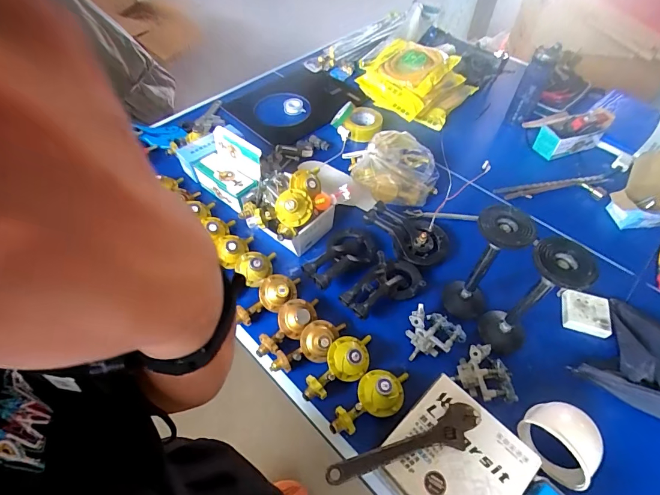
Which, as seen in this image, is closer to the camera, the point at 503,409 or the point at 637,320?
the point at 503,409

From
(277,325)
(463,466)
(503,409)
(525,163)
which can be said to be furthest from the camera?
(525,163)

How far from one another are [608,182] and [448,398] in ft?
3.000

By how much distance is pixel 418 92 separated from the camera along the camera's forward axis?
4.194 feet

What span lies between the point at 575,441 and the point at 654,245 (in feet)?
2.179

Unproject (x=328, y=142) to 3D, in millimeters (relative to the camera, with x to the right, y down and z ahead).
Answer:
(-4, -345, 1199)

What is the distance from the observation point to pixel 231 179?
987 millimetres

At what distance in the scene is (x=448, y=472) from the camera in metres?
0.538

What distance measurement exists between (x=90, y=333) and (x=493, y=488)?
608mm

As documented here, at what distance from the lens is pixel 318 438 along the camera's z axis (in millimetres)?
1359

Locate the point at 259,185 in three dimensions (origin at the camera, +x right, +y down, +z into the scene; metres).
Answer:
(-0.178, -0.156, 0.929)

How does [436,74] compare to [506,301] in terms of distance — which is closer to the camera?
[506,301]

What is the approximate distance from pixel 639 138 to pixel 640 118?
7.4 centimetres

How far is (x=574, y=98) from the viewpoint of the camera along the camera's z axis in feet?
4.532

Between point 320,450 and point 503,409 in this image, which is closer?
point 503,409

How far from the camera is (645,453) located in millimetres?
647

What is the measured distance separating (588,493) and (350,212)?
710 mm

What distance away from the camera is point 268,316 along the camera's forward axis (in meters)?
0.799

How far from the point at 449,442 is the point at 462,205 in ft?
2.056

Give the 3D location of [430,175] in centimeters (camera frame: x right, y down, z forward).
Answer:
(28.4, -20.4, 103.0)

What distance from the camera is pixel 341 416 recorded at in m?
0.650

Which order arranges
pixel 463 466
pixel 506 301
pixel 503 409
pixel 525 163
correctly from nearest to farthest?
pixel 463 466
pixel 503 409
pixel 506 301
pixel 525 163

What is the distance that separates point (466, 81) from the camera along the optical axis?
1350mm
